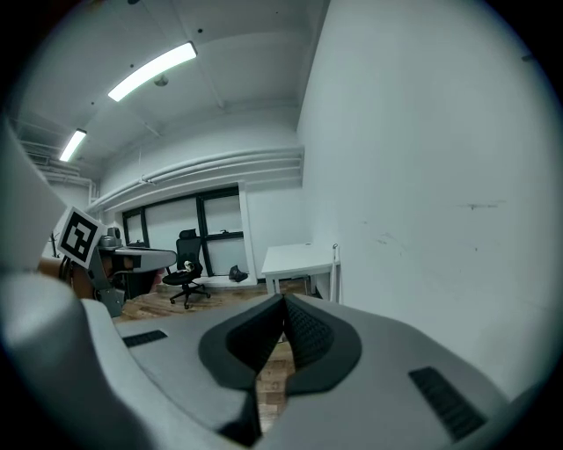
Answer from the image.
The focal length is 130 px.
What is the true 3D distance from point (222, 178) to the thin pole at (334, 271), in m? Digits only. 2.19
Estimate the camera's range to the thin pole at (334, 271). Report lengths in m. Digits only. 0.96
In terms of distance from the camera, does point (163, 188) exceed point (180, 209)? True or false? False.
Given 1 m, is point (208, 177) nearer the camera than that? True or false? False.
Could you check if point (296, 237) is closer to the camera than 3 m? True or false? True.
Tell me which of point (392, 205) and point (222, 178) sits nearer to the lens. point (392, 205)
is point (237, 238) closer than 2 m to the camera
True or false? False.
